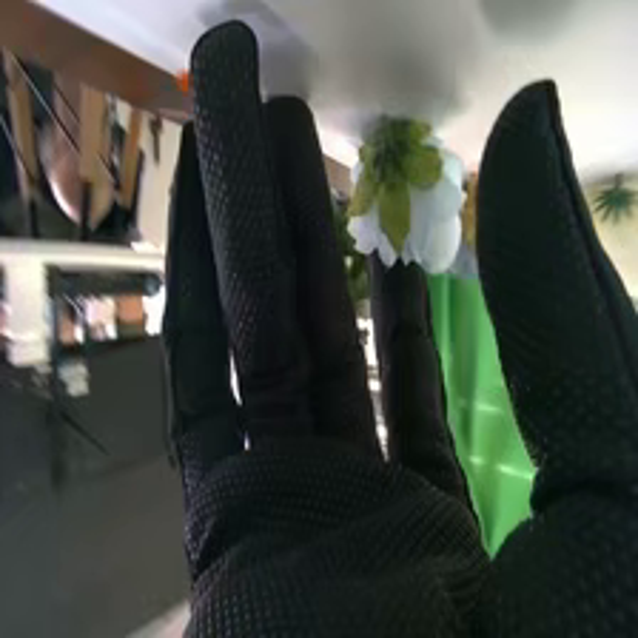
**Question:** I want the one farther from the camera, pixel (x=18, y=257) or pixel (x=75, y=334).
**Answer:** Pixel (x=75, y=334) sits farther back.

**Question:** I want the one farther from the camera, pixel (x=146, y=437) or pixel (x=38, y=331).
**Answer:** Pixel (x=146, y=437) sits farther back.

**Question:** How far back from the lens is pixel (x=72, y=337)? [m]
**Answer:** Pixel (x=72, y=337) sits about 0.622 m away.

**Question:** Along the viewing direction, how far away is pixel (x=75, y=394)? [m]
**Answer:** About 0.621 m from the camera.

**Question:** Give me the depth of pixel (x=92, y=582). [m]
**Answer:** 0.621 m or so.

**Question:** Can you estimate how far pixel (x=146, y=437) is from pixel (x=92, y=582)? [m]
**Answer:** That's roughly 0.177 m.

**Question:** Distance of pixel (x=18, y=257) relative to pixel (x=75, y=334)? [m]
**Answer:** It comes to 0.125 m.

